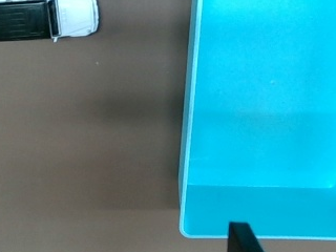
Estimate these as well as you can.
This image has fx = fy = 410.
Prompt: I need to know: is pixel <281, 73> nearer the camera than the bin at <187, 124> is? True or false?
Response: false

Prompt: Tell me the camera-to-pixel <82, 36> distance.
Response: I'd estimate 19.0 in.

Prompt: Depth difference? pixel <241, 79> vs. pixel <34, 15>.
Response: Roughly 3.6 in farther from the camera.

